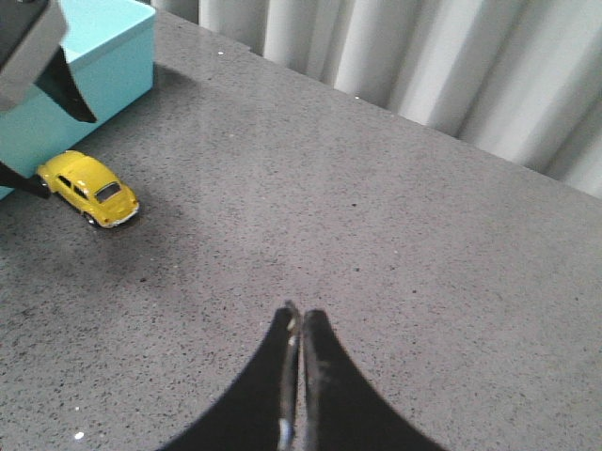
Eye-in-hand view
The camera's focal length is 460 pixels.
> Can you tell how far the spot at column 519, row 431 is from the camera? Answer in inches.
14.8
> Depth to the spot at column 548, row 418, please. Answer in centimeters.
38.8
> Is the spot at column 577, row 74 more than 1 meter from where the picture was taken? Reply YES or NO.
NO
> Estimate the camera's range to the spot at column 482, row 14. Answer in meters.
0.538
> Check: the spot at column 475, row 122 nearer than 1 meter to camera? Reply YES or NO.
YES
